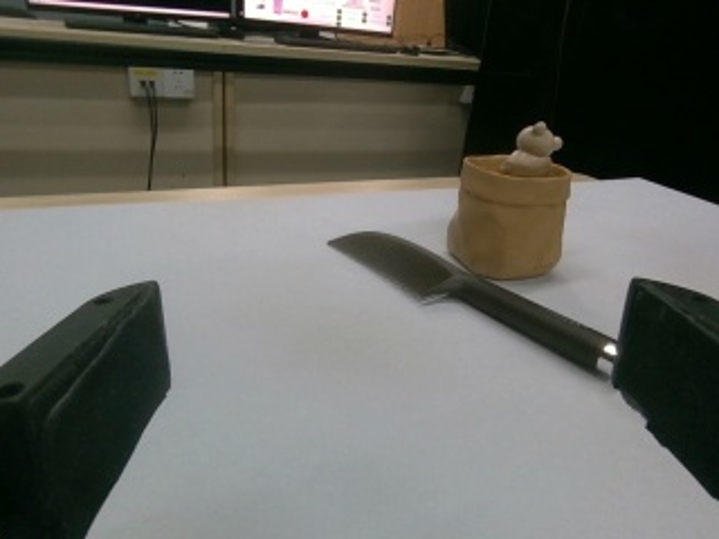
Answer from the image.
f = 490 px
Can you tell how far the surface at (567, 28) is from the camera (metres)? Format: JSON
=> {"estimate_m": 1.440}
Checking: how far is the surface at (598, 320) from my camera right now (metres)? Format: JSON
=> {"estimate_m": 0.328}
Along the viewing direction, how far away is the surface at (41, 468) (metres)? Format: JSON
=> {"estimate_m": 0.057}
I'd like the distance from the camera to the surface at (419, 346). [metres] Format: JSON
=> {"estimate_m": 0.278}
